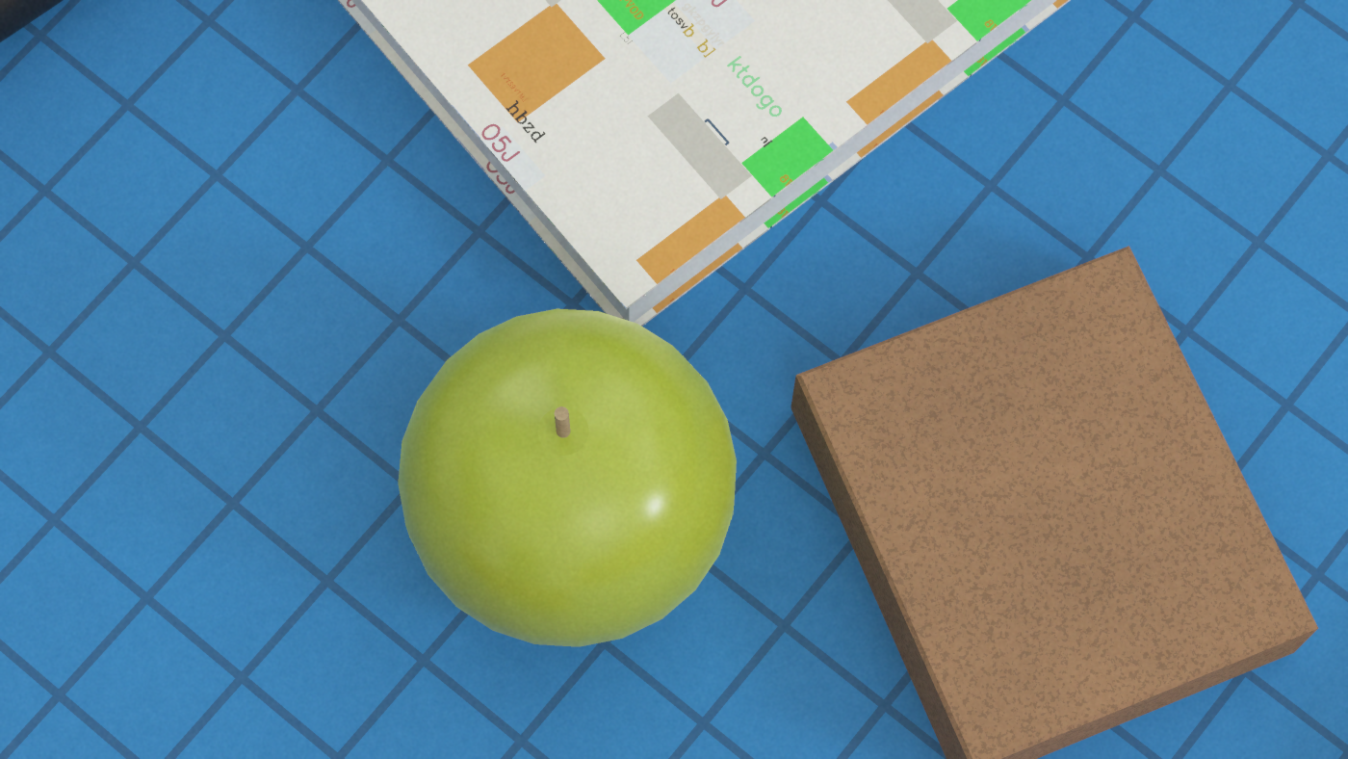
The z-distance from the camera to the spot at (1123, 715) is 51.0cm.
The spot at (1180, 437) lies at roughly 51.7cm from the camera.
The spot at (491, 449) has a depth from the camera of 48.0cm.
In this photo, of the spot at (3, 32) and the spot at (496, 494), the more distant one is the spot at (3, 32).
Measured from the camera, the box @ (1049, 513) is 51.2cm away.
